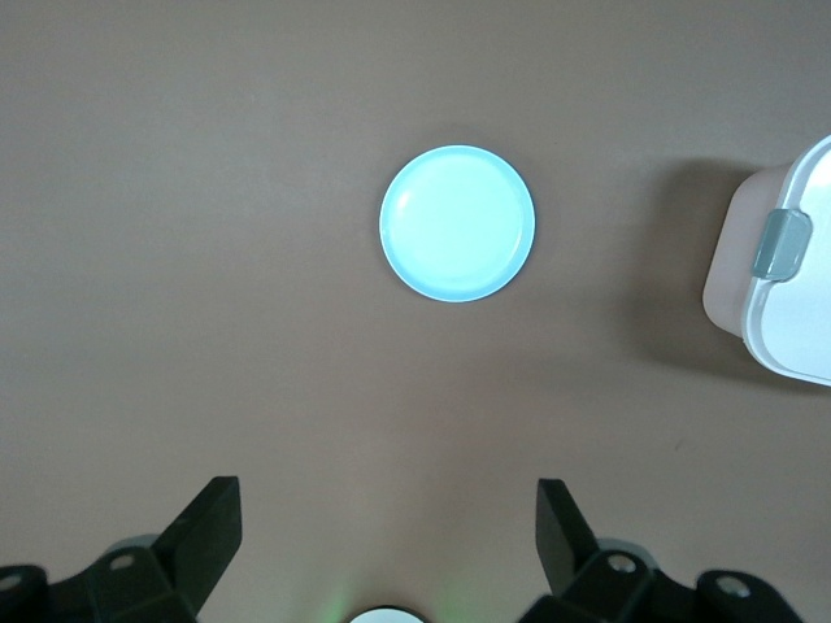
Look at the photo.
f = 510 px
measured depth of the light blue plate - 0.615 metres
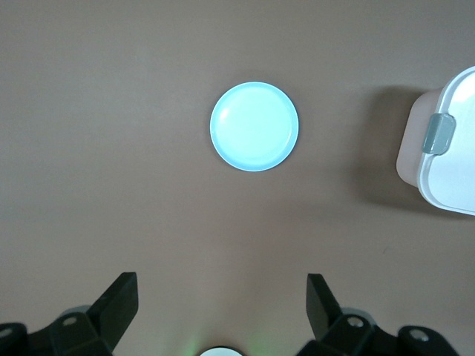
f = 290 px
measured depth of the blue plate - 0.615 metres
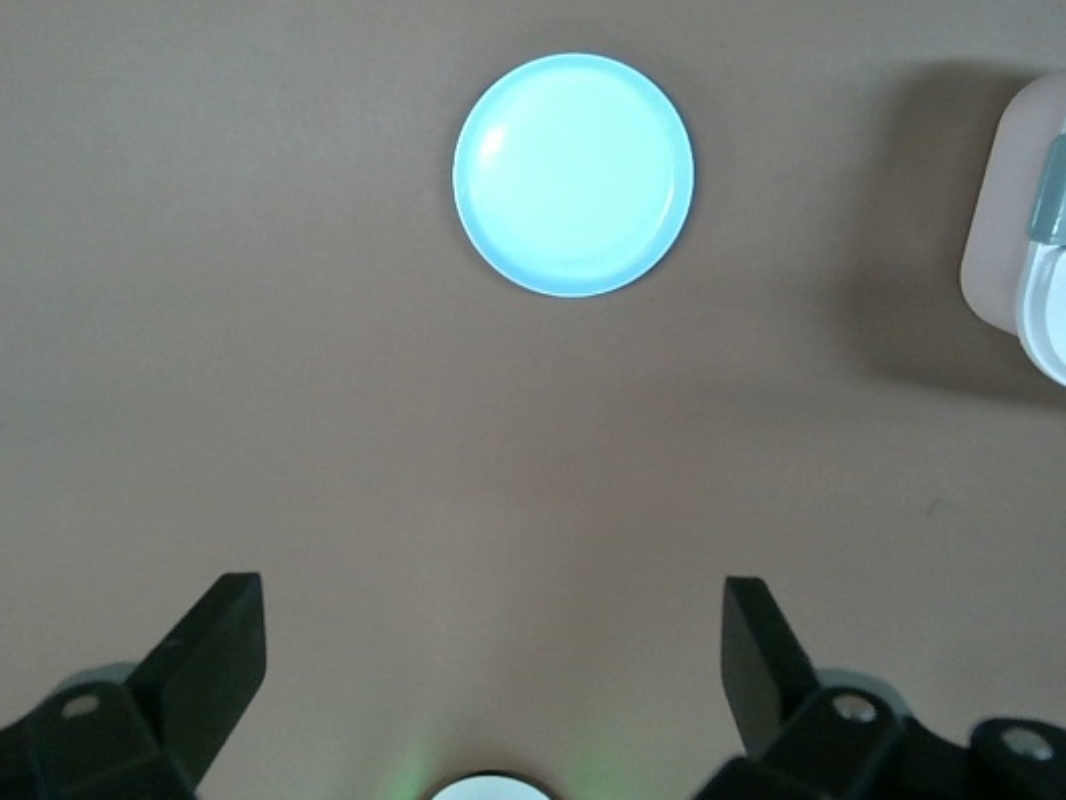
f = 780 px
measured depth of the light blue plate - 0.613 metres
